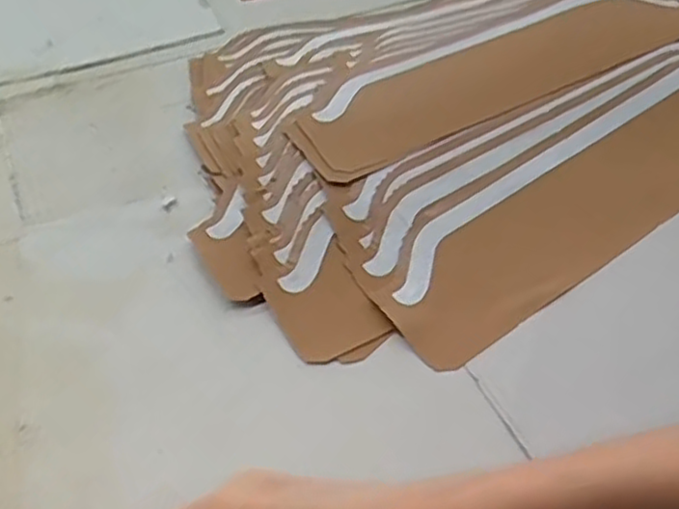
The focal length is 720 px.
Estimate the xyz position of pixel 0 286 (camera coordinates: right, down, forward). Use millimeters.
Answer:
(-224, 21, 515)

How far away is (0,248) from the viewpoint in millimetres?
538

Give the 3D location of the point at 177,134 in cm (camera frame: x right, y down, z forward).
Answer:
(-13.0, -9.8, 60.3)

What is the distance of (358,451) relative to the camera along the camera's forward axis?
0.41 meters

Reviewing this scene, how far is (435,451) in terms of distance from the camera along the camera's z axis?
0.41 m

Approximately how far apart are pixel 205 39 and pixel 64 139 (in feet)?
0.54

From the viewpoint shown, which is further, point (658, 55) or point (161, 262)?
point (658, 55)

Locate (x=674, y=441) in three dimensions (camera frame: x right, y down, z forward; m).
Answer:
(0.141, 0.079, 0.290)

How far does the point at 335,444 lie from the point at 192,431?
3.27 inches

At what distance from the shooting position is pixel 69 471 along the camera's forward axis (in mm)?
423

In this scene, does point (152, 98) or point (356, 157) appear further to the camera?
point (152, 98)

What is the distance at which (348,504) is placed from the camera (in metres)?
0.28

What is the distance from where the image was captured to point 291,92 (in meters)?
0.59

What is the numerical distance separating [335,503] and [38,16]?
0.60m

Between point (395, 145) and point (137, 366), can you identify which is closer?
point (137, 366)

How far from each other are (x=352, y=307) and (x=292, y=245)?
62 millimetres

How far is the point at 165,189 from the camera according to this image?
1.842 ft

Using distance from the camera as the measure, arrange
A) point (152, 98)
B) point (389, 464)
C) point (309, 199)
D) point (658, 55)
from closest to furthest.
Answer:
1. point (389, 464)
2. point (309, 199)
3. point (658, 55)
4. point (152, 98)

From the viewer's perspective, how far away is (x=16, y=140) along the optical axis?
613 mm

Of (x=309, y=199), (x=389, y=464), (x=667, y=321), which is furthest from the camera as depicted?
(x=309, y=199)

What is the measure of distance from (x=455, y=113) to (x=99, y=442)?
363mm

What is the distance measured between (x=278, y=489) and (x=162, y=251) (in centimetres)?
26.9

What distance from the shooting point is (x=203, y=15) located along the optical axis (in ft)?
2.34
